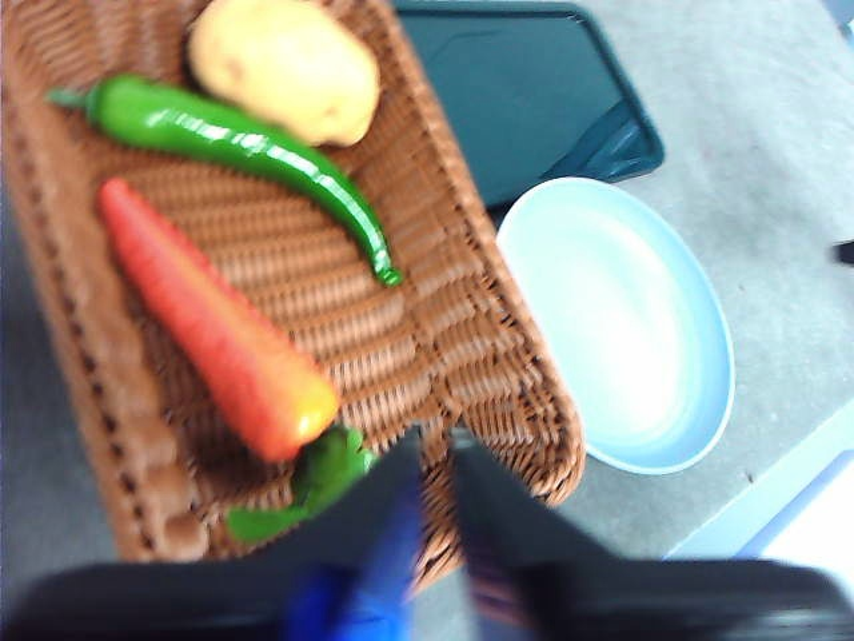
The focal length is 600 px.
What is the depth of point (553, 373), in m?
0.291
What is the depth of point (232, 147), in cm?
28.8
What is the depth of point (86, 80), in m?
0.281
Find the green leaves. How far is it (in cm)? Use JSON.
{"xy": [314, 474], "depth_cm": 23.6}
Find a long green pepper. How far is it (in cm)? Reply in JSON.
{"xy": [254, 146], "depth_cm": 29.0}
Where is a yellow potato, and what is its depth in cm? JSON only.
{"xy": [283, 67], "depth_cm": 28.2}
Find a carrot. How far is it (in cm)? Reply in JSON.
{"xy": [215, 321], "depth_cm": 24.3}
